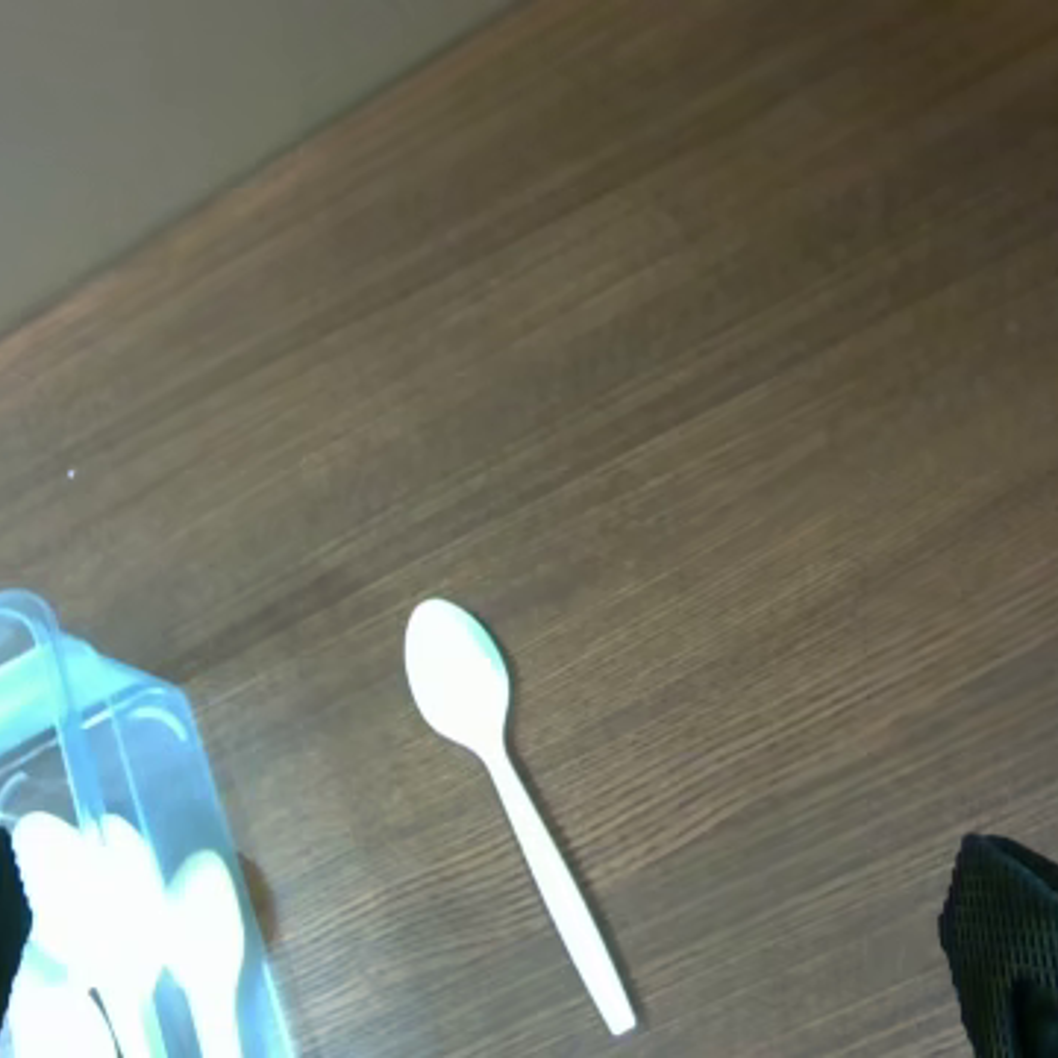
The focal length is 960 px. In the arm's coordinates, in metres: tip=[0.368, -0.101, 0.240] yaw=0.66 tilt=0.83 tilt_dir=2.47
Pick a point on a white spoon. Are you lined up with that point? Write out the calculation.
White spoon: at (207, 941)
Spot straight below the gripper: (675, 890)
Gap right in the picture ~ -0.172 m
Gap up in the picture ~ -0.019 m
Picture right, in the arm's axes = (cos(yaw), sin(yaw)) = (cos(0.66), sin(0.66)) = (0.790, 0.613)
Picture up, in the arm's axes = (-sin(yaw), cos(yaw)) = (-0.613, 0.790)
Move = gap right * picture right + gap up * picture up = -0.172 * (0.790, 0.613) + (-0.019) * (-0.613, 0.790) = (-0.124, -0.120) m
Goal = tip + move = (0.368, -0.101) + (-0.124, -0.120) = (0.244, -0.221) m
Length of the move = sqrt((-0.124)**2 + (-0.120)**2) = 0.173 m
Lined up (within 0.02 m)? 0.173 >= 0.02, so no
